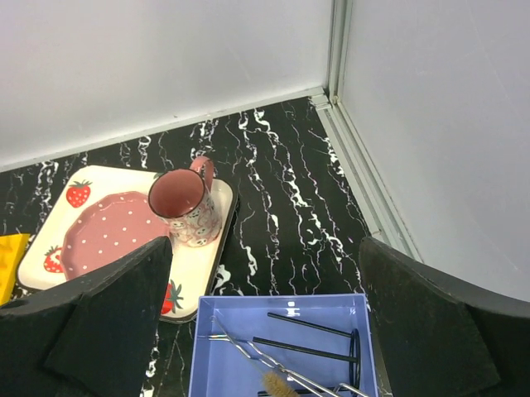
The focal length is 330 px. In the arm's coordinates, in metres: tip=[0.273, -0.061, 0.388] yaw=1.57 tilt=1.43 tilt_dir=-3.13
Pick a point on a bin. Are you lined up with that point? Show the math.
Bin: at (282, 300)
Going straight down, the gripper lands at: (295, 352)
Error right in the picture ≈ -0.013 m
Error up in the picture ≈ 0.061 m
Picture right, in the arm's axes = (cos(yaw), sin(yaw)) = (cos(1.57), sin(1.57)) = (0.001, 1.000)
Picture up, in the arm's axes = (-sin(yaw), cos(yaw)) = (-1.000, 0.001)
Move = error right × picture right + error up × picture up = -0.013 × (0.001, 1.000) + 0.061 × (-1.000, 0.001) = (-0.061, -0.013) m
New position = tip + move = (0.273, -0.061) + (-0.061, -0.013) = (0.212, -0.074) m
Length of the move = √((-0.061)² + (-0.013)²) = 0.062 m
Lined up (within 0.02 m)? 0.062 ≥ 0.02, so no
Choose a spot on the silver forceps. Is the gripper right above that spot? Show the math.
Silver forceps: at (248, 351)
Going straight down, the gripper lands at: (295, 352)
Error right in the picture ≈ -0.068 m
Error up in the picture ≈ 0.003 m
Picture right, in the arm's axes = (cos(yaw), sin(yaw)) = (cos(1.57), sin(1.57)) = (0.001, 1.000)
Picture up, in the arm's axes = (-sin(yaw), cos(yaw)) = (-1.000, 0.001)
Move = error right × picture right + error up × picture up = -0.068 × (0.001, 1.000) + 0.003 × (-1.000, 0.001) = (-0.003, -0.068) m
New position = tip + move = (0.273, -0.061) + (-0.003, -0.068) = (0.270, -0.129) m
Length of the move = √((-0.003)² + (-0.068)²) = 0.068 m
Lined up (within 0.02 m)? 0.068 ≥ 0.02, so no
